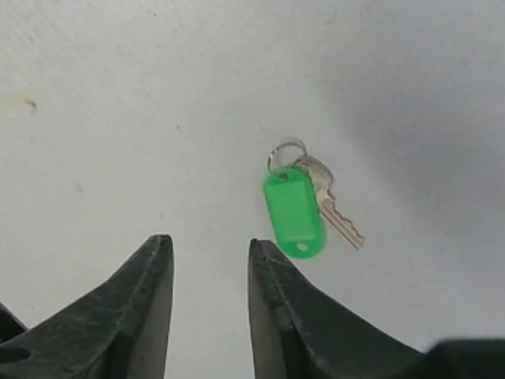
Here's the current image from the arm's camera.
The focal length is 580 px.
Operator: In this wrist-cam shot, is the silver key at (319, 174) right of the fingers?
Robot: yes
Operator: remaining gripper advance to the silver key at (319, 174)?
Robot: 8.4 cm
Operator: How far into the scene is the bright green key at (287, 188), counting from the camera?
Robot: 25.7 cm
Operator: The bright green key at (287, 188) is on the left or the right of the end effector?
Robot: right
